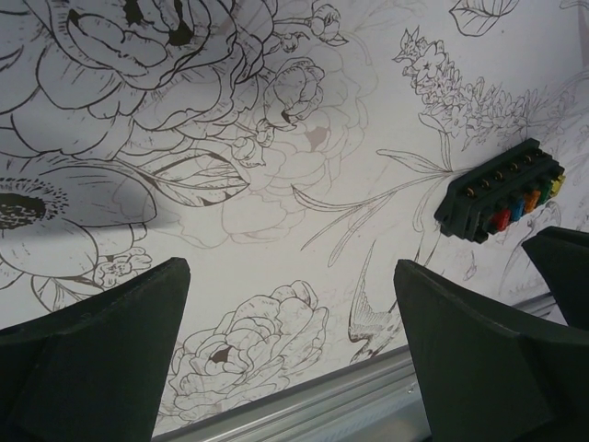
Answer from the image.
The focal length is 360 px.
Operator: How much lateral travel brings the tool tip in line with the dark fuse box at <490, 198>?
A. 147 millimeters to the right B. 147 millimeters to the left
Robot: A.
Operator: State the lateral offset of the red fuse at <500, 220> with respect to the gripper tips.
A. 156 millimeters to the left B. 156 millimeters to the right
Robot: B.
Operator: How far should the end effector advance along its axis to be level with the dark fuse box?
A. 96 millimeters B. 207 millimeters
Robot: A.
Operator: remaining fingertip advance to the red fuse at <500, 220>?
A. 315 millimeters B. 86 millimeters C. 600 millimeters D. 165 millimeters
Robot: B.
